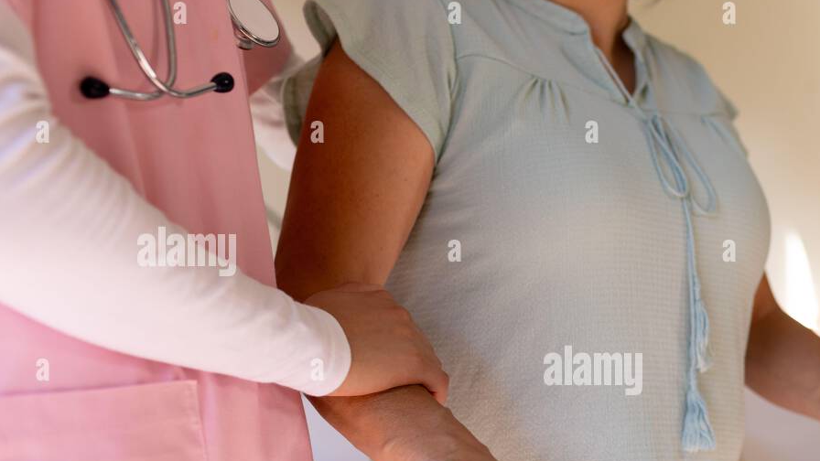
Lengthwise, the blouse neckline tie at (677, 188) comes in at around 0.38 m.
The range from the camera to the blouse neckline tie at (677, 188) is 1.39 m.
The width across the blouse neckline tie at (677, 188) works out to 0.04 m.
